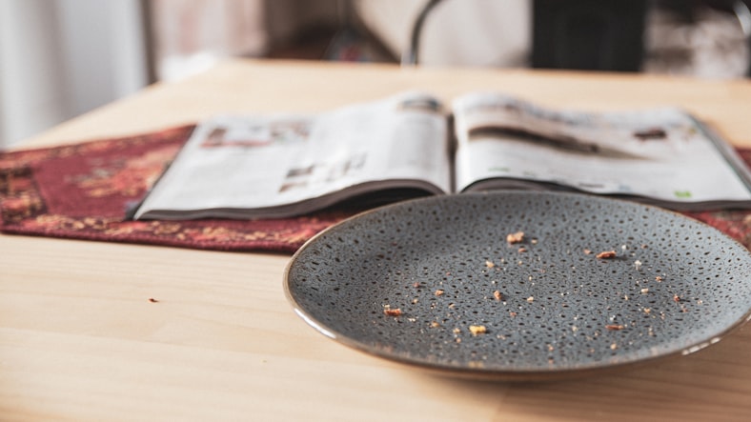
Question: Tell me: the gray speckled plate at 525,283 or the black metal chair at 601,11, which is nearer the camera?
Answer: Comparing the gray speckled plate at 525,283 with the black metal chair at 601,11, the nearer to the camera is the gray speckled plate.

Question: how far away is the open magazine from the camera in this shot
Answer: The z-distance from the camera to the open magazine is 103.2 centimetres.

Question: What's the span of the open magazine along its longest direction?
Answer: The true length of the open magazine, not its pixel size, is 42.4 centimetres.

